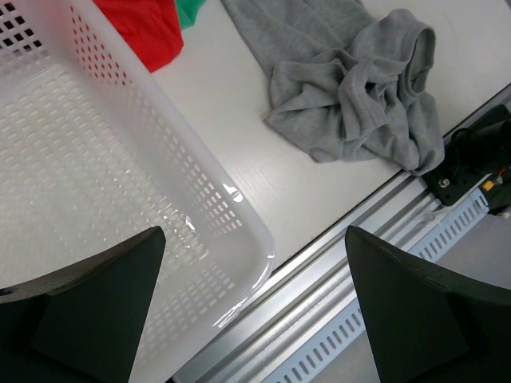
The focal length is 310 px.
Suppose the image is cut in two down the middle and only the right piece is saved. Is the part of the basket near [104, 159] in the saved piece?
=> no
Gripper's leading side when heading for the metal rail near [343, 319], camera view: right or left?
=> right
